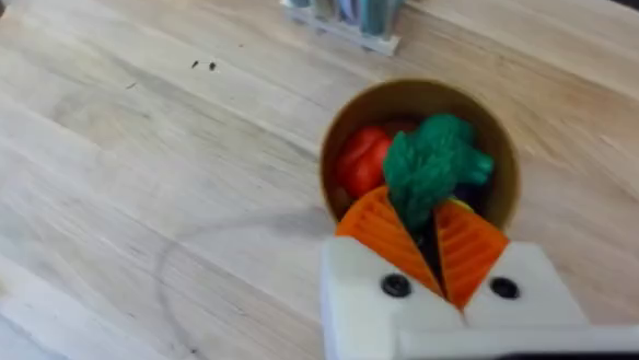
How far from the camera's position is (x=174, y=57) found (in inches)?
16.46

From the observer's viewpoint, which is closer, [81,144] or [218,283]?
[218,283]

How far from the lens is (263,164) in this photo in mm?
389

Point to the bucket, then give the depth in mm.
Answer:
[341,124], 304 mm

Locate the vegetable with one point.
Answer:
[433,165]

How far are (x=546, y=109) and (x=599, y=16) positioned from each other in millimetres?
113

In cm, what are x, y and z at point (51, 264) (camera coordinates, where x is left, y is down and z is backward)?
(25.8, 8.1, -37.9)

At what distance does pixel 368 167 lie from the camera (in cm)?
31.9

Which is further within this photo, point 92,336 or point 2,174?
point 2,174

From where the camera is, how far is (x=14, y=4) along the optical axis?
0.442 meters

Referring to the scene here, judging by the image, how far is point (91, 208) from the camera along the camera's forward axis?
1.274ft

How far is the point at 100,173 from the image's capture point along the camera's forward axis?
0.396m

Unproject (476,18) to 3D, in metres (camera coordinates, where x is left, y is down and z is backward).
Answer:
(-0.159, -0.164, -0.409)

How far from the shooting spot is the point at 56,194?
0.393 metres

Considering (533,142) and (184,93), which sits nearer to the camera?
(533,142)

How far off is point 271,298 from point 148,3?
34.0cm

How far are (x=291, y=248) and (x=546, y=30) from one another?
0.331 metres

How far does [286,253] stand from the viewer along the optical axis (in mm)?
370

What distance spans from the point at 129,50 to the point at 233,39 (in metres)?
0.112
